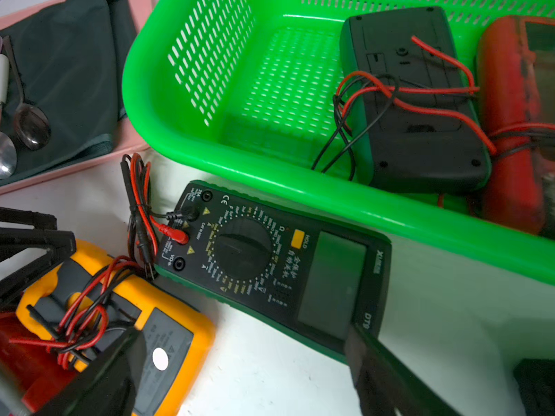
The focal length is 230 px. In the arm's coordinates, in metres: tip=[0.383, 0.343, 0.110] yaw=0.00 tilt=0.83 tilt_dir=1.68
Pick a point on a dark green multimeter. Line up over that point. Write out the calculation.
Dark green multimeter: pixel (299, 269)
Going straight down, the gripper lands at: (256, 323)
Gap right in the image ≈ 0.031 m
Gap up in the image ≈ 0.034 m
Image right, in the arm's axes = (cos(yaw), sin(yaw)) = (cos(0.00), sin(0.00)) = (1.000, 0.000)
Image up, in the arm's axes = (-sin(yaw), cos(yaw)) = (0.000, 1.000)
Move = gap right × image right + gap up × image up = 0.031 × (1.000, 0.000) + 0.034 × (0.000, 1.000) = (0.031, 0.034) m
Target = tip + move = (0.383, 0.343) + (0.031, 0.034) = (0.414, 0.377) m
Length of the move = √(0.031² + 0.034²) = 0.046 m
Lined up to begin with (within 0.02 m)? 0.046 ≥ 0.02, so no
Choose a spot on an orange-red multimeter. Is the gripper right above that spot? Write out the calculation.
Orange-red multimeter: pixel (176, 330)
Going straight down, the gripper lands at: (256, 323)
Gap right in the image ≈ -0.052 m
Gap up in the image ≈ -0.004 m
Image right, in the arm's axes = (cos(yaw), sin(yaw)) = (cos(0.00), sin(0.00)) = (1.000, 0.000)
Image up, in the arm's axes = (-sin(yaw), cos(yaw)) = (0.000, 1.000)
Move = gap right × image right + gap up × image up = -0.052 × (1.000, 0.000) + (-0.004) × (0.000, 1.000) = (-0.052, -0.004) m
Target = tip + move = (0.383, 0.343) + (-0.052, -0.004) = (0.331, 0.339) m
Length of the move = √((-0.052)² + (-0.004)²) = 0.052 m
Lined up (within 0.02 m)? 0.052 ≥ 0.02, so no
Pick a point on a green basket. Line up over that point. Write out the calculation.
Green basket: pixel (234, 70)
Going straight down, the gripper lands at: (256, 323)
Gap right in the image ≈ -0.020 m
Gap up in the image ≈ 0.214 m
Image right, in the arm's axes = (cos(yaw), sin(yaw)) = (cos(0.00), sin(0.00)) = (1.000, 0.000)
Image up, in the arm's axes = (-sin(yaw), cos(yaw)) = (0.000, 1.000)
Move = gap right × image right + gap up × image up = -0.020 × (1.000, 0.000) + 0.214 × (0.000, 1.000) = (-0.020, 0.214) m
Target = tip + move = (0.383, 0.343) + (-0.020, 0.214) = (0.363, 0.557) m
Length of the move = √((-0.020)² + 0.214²) = 0.215 m
Lined up to begin with (within 0.02 m)? 0.215 ≥ 0.02, so no
